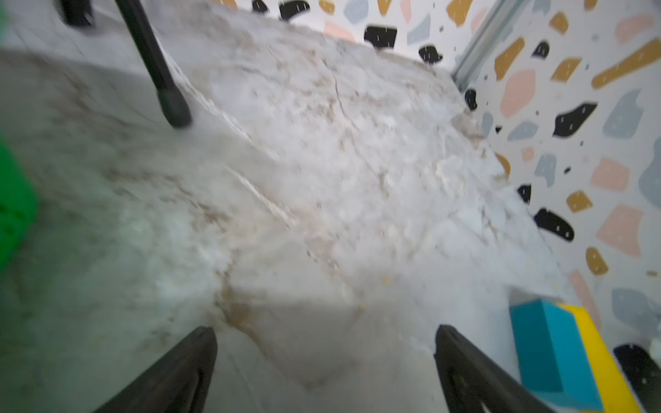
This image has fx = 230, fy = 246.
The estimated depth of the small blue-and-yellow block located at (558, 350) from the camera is 136 mm.
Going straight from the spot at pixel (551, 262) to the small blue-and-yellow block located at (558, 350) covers 104 mm.
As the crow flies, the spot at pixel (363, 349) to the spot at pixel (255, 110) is 203 mm.
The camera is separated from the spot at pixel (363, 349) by 133 mm.
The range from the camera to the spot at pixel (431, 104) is 315 mm.
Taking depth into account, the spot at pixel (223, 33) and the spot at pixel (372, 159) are 232 mm apart.
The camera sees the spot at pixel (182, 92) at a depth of 207 mm.
